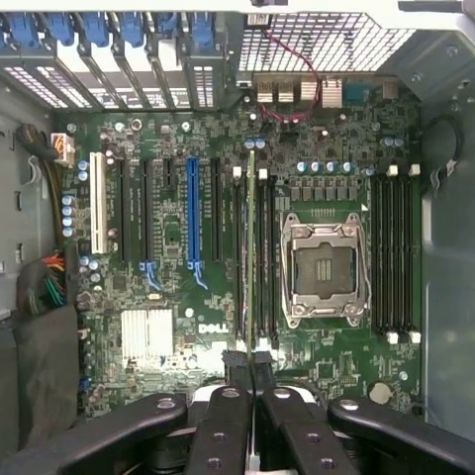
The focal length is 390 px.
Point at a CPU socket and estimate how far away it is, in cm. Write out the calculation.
Pixel: (326, 284)
Edges: (326, 224), (326, 317)
Size in the image = 317 - 224 = 93 px
Actual size ≈ 8.3 cm
Depth = focal length * actual size / size in the image = 390 * 8.3 / 93 = 34.8 cm
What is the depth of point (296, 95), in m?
0.336
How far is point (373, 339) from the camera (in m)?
0.356
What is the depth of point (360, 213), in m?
0.353
